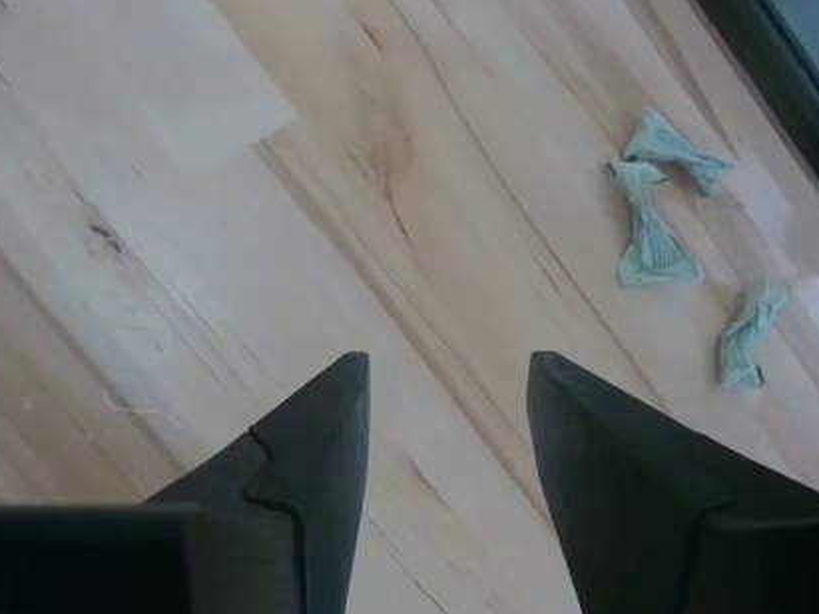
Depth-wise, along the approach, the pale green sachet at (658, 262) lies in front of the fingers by 14.9 cm.
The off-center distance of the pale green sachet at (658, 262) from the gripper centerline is 9.8 cm to the right.
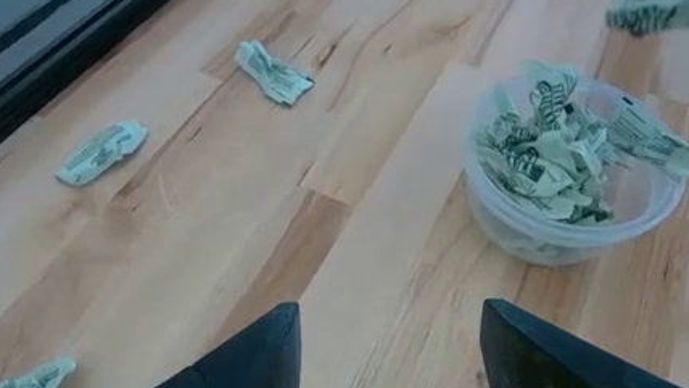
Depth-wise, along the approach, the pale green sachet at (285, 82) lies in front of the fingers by 26.7 cm.
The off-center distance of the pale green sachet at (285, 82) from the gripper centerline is 5.3 cm to the left.
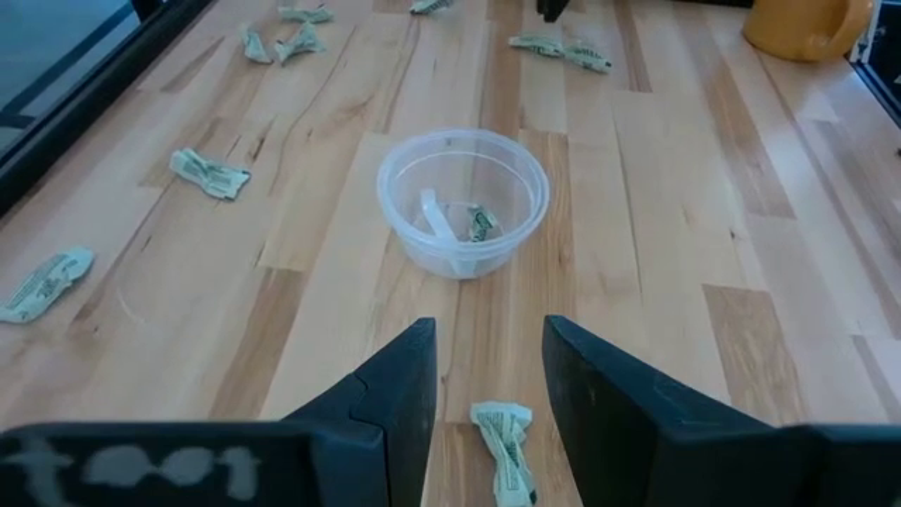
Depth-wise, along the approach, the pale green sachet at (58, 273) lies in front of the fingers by 16.4 cm.
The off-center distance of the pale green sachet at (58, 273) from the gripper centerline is 25.8 cm to the left.
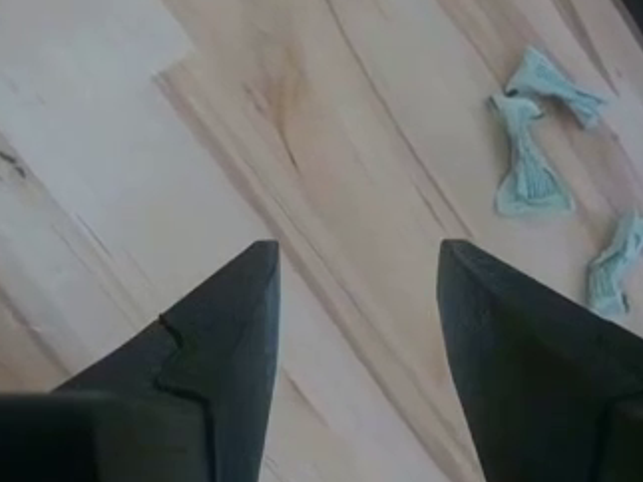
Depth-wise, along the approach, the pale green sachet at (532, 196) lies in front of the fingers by 15.7 cm.
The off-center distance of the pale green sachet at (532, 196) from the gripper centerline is 8.9 cm to the right.
